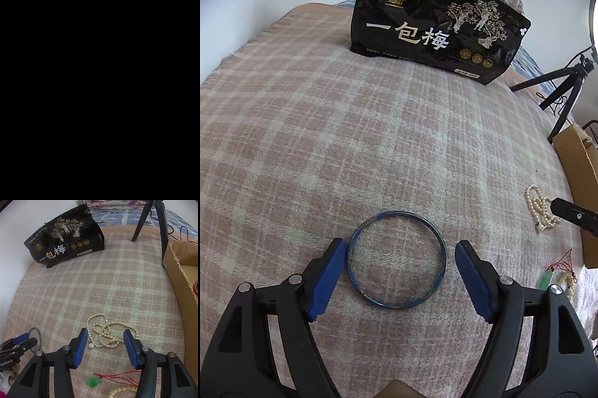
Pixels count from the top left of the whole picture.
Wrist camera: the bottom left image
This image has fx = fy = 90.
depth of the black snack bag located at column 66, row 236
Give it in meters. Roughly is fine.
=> 0.20 meters
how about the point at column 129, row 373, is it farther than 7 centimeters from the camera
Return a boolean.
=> true
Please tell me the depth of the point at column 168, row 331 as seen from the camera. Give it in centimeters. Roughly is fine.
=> 11 centimeters
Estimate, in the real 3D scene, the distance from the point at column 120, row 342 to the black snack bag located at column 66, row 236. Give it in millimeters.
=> 274 millimeters
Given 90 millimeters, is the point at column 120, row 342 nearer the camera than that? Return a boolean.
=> false
